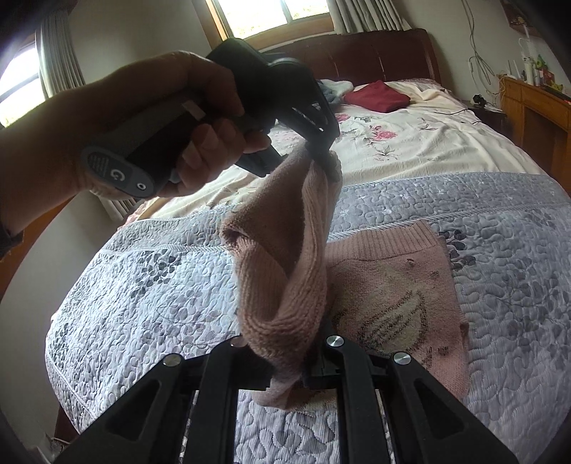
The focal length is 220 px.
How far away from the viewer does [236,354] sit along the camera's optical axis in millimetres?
74

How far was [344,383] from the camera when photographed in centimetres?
5.8

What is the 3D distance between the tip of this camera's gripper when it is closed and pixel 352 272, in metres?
0.19

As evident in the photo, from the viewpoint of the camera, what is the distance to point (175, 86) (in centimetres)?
8.6

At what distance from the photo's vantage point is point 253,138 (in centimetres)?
14.5

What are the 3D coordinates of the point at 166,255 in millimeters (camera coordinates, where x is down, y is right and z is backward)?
(33, -314, -517)

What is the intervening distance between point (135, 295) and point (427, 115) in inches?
49.17

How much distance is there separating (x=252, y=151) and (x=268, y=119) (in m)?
0.03

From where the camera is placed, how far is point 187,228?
22.10 inches

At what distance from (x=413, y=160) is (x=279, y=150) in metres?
0.51

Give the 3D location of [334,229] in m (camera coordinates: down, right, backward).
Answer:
(-0.027, 0.097, -0.429)

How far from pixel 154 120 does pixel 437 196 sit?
1.526ft

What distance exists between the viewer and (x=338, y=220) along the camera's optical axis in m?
0.44

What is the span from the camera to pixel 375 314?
0.788 feet

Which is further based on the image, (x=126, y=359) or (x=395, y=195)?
(x=395, y=195)

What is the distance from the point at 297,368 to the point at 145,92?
142 millimetres

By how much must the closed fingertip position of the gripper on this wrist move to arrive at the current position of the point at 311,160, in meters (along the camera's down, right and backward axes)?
(-0.109, 0.021, -0.053)

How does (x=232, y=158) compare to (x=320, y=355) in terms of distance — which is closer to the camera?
(x=320, y=355)

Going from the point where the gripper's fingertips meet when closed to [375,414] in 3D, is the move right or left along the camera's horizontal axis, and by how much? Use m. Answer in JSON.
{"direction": "right", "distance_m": 0.023}

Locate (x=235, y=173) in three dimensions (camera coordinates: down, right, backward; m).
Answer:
(-0.255, -0.184, -0.764)

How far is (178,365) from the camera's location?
0.06 metres

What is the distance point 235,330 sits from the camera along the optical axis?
31.9 cm

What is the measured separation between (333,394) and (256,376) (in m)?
0.18

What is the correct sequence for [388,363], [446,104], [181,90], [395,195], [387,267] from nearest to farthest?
1. [388,363]
2. [181,90]
3. [387,267]
4. [395,195]
5. [446,104]

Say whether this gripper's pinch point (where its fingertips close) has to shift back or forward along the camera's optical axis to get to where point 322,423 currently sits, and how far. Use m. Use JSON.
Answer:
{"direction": "forward", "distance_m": 0.044}

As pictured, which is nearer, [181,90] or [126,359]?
[181,90]

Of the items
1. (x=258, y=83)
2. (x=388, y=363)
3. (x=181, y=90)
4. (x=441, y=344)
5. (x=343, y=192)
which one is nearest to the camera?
(x=388, y=363)
